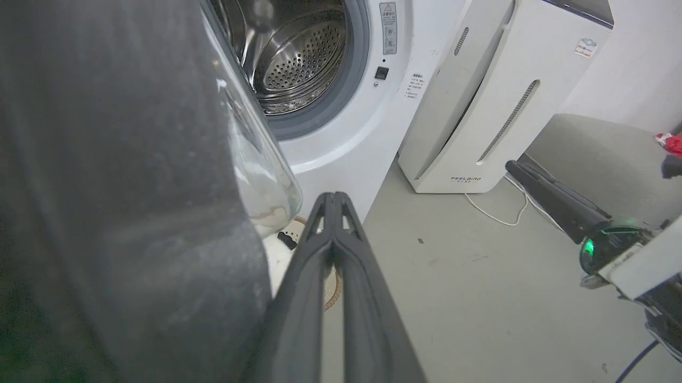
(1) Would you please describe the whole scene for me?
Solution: A white front-loading machine with its door open and a metal drum inside stands on a pale grey floor, with a tall white appliance beside it. Dark gripper fingers reach up from the bottom of the view, and a large dark surface fills much of the left side. On the right there is some mechanical equipment with a green light, along with a few cables.
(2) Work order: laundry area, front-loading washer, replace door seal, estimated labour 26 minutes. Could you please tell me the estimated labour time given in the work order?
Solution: The estimated labour time is 26 minutes.
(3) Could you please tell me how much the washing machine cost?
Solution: Sorry, the photo can't tell me that.
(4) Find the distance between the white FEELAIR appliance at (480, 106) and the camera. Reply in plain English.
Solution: The camera sees the white FEELAIR appliance at (480, 106) at a depth of 0.758 m.
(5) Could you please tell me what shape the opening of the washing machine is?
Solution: The opening of the washing machine is round.
